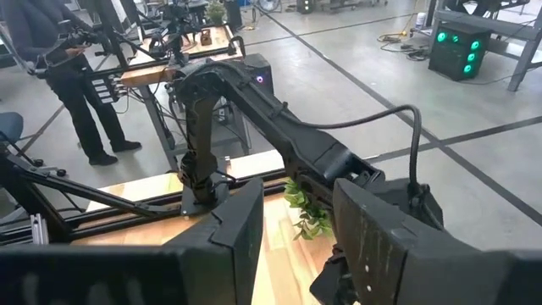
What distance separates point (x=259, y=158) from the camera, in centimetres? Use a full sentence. In this image, the depth of point (x=259, y=158) is roughly 87.1 cm.
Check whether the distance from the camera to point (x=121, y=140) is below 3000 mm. Yes
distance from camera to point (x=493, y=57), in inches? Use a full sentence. Point (x=493, y=57) lies at roughly 131.2 in from the camera.
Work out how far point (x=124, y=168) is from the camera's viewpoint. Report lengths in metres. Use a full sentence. The camera is separated from point (x=124, y=168) by 2.390 m.
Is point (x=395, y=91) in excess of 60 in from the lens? Yes
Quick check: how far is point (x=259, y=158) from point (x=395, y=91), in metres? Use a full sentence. The distance separating point (x=259, y=158) and point (x=395, y=91) is roughly 2.616 m.
